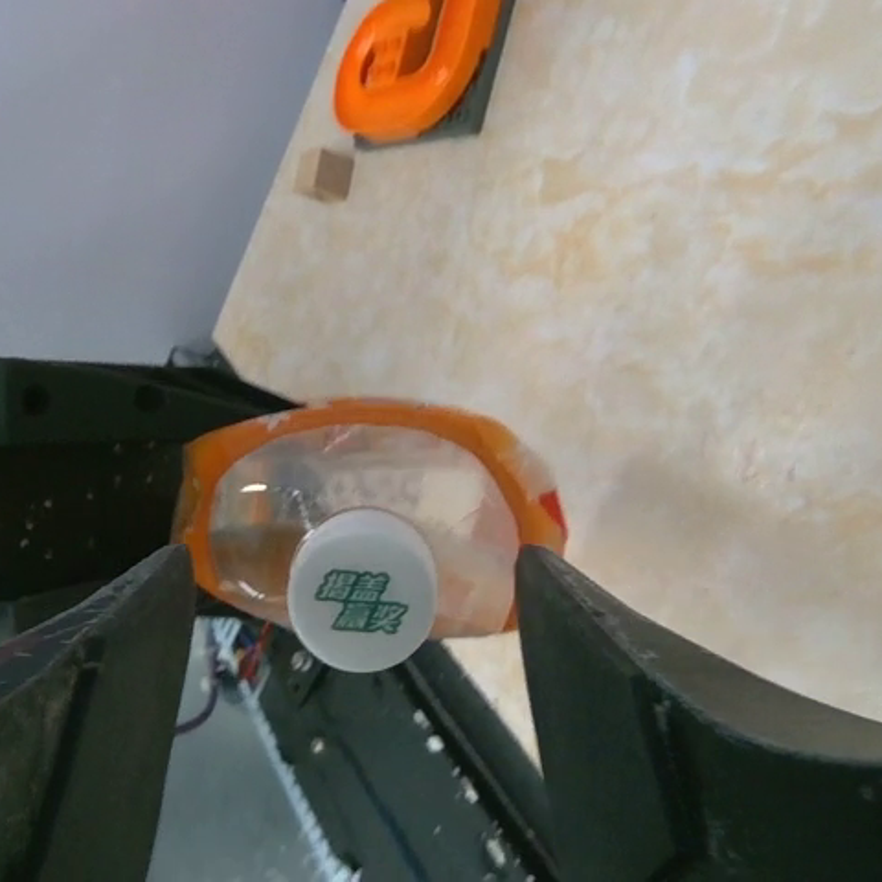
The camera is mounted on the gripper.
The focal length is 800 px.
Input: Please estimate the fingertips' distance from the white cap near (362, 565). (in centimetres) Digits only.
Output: 0.5
